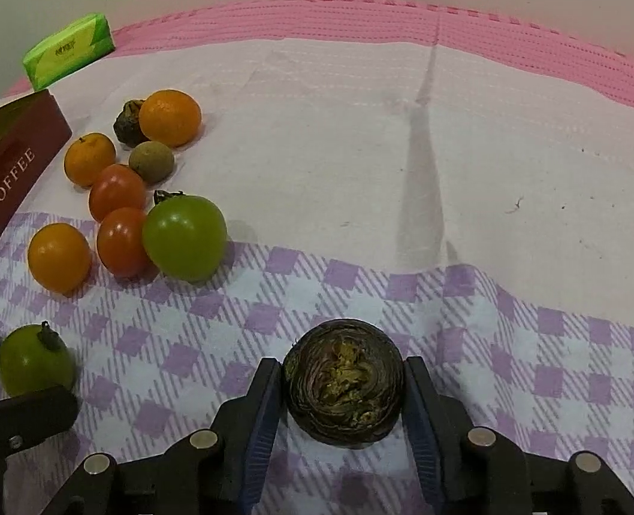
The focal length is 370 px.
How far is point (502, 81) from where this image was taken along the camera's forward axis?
9.44 inches

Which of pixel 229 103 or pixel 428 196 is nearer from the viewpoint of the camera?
pixel 428 196

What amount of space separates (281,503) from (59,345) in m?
0.106

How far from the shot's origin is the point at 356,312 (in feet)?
0.456

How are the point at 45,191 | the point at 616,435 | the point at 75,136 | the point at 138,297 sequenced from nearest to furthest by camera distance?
the point at 616,435, the point at 138,297, the point at 45,191, the point at 75,136

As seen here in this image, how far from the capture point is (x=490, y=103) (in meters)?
0.217

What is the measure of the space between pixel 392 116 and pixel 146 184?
151 mm

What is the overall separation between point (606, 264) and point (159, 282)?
211mm

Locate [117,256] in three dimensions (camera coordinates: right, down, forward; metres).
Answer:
(-0.087, -0.001, 0.144)

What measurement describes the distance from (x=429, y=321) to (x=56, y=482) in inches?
6.48

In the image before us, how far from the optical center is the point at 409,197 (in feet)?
0.557

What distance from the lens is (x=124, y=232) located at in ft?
0.471

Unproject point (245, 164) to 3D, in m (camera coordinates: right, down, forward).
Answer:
(-0.040, -0.052, 0.198)

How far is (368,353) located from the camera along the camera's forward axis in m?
0.107

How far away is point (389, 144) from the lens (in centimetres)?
19.6

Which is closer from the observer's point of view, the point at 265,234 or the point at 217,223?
the point at 217,223

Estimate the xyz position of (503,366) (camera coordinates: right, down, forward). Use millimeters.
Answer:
(66, 39, 116)

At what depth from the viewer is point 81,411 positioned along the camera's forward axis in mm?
120

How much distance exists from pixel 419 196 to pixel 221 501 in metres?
0.149

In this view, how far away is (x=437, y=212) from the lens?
15.8 centimetres

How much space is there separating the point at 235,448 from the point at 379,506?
0.056 m

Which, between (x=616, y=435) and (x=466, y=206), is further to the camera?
(x=466, y=206)

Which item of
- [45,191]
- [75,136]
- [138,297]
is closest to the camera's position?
[138,297]
